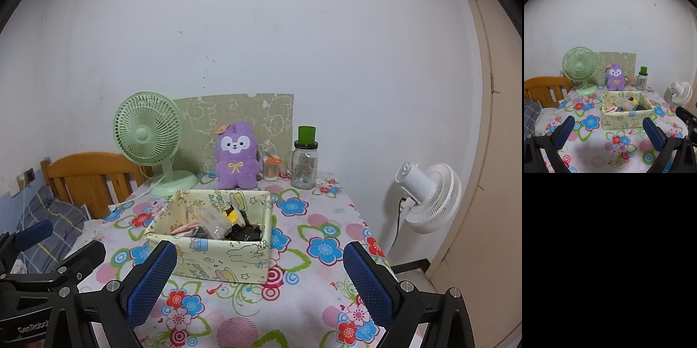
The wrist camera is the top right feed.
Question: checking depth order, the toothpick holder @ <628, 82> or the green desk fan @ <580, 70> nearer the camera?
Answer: The green desk fan

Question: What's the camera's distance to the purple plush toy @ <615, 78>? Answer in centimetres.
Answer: 60cm

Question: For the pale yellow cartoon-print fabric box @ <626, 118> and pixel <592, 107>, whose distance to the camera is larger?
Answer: Pixel <592, 107>

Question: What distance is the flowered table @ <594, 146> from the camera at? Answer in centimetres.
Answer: 22cm

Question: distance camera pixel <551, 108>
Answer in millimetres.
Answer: 504mm

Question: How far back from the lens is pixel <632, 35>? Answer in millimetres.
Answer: 580mm

